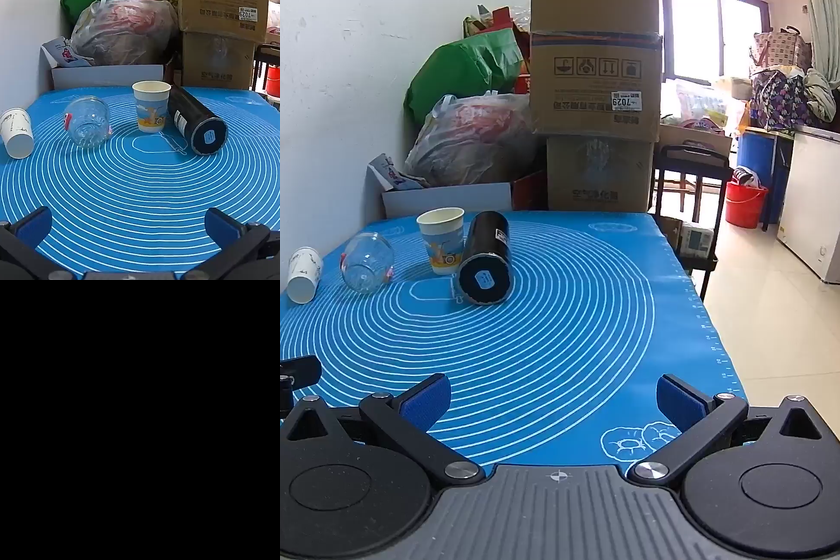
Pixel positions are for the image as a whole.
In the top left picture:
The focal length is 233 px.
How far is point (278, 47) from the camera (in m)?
0.651
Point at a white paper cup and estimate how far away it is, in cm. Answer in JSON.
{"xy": [16, 132], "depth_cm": 34.8}
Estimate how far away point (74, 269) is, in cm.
20.7
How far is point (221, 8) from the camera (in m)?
0.518
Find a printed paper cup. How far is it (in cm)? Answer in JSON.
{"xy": [151, 105], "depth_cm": 40.3}
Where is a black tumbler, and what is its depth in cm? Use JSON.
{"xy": [197, 120], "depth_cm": 34.3}
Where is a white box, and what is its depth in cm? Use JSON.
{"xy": [107, 75], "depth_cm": 68.0}
